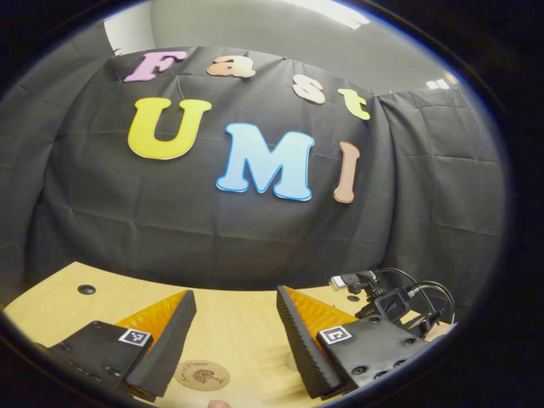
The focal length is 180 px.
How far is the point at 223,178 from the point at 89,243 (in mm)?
710

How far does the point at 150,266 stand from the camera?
1.909 ft

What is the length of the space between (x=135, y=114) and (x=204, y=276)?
0.93 metres

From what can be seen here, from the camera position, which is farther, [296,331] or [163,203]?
[163,203]

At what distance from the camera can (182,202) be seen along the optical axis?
658 mm

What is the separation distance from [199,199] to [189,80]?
757mm

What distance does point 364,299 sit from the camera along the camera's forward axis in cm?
57.3

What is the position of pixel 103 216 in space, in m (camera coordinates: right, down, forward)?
(-0.681, 0.055, 0.494)

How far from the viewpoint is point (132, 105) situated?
0.54m

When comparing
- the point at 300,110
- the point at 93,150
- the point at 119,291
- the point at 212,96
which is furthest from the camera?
the point at 300,110

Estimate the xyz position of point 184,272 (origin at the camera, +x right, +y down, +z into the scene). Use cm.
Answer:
(-35.9, 33.7, 64.4)

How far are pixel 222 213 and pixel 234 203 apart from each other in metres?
0.07

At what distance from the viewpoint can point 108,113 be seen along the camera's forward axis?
478mm

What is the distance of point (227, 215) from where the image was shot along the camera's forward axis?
0.73 m

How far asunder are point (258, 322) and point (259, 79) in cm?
124.7

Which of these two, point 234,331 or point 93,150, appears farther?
point 93,150

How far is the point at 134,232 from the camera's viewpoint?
0.56 m

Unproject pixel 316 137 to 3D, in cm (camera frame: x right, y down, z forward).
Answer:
(24.9, -39.3, 87.4)

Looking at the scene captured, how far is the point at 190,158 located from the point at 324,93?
0.96m

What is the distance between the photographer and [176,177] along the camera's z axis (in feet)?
2.14

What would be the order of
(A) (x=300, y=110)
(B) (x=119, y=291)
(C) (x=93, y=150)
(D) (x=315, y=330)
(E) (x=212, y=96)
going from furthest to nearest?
(A) (x=300, y=110), (E) (x=212, y=96), (C) (x=93, y=150), (B) (x=119, y=291), (D) (x=315, y=330)

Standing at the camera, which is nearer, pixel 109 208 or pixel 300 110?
pixel 109 208

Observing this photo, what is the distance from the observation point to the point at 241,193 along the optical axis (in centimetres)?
74.9
